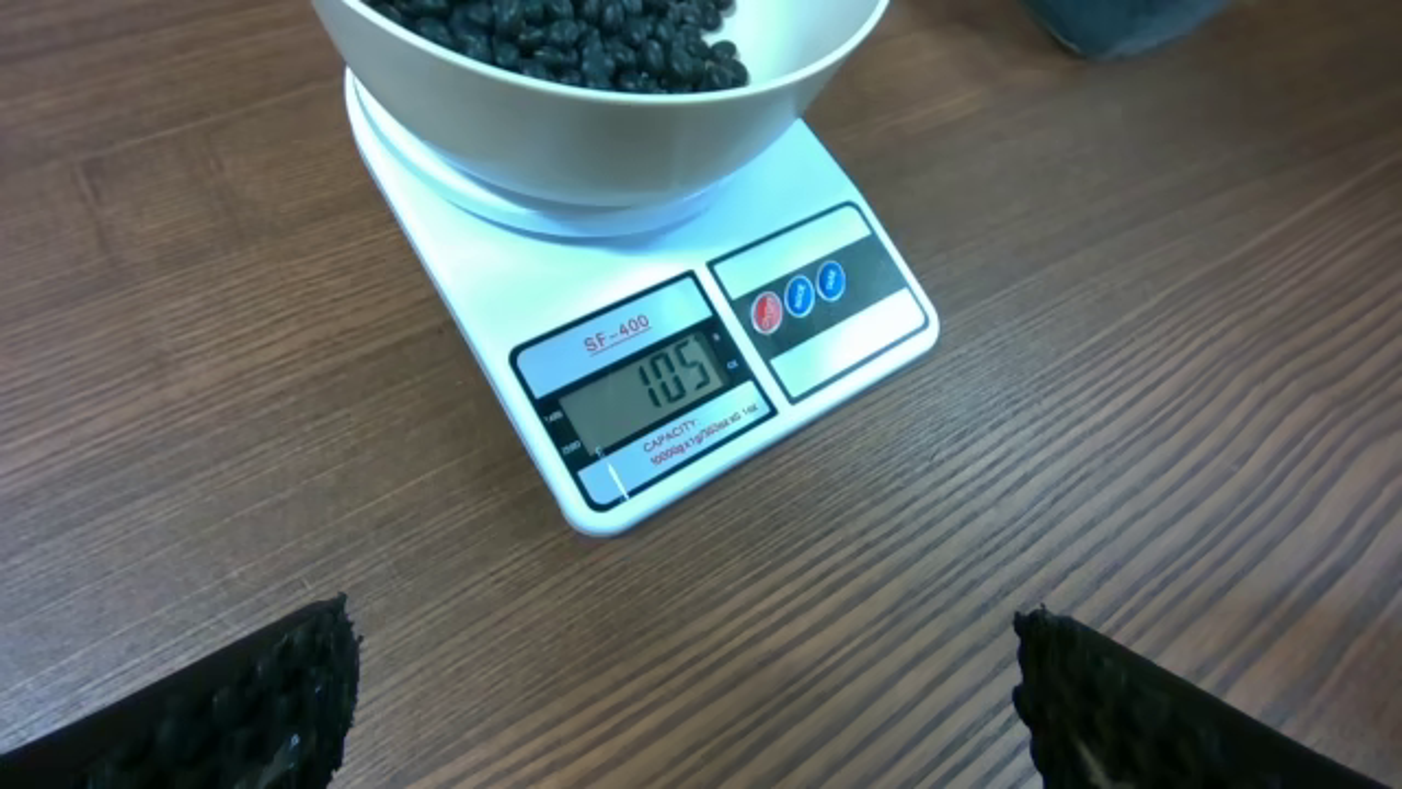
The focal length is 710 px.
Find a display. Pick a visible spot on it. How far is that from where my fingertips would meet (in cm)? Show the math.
Where the fingertips would meet: at (695, 648), depth ≈ 9.5 cm
Display: at (645, 393), depth ≈ 22.0 cm
Ahead = object depth - fingertip depth = 22.0 - 9.5 = 12.5 cm
Right of the fingertips ≈ -1.7 cm
Down from the fingertips ≈ -3.5 cm
Distance = sqrt(ahead^2 + right^2 + down^2) = sqrt(12.5^2 + (-1.7)^2 + (-3.5)^2) = 13.1 cm
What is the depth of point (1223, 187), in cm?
35.6
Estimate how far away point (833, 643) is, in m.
0.224
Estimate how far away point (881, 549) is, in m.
0.239
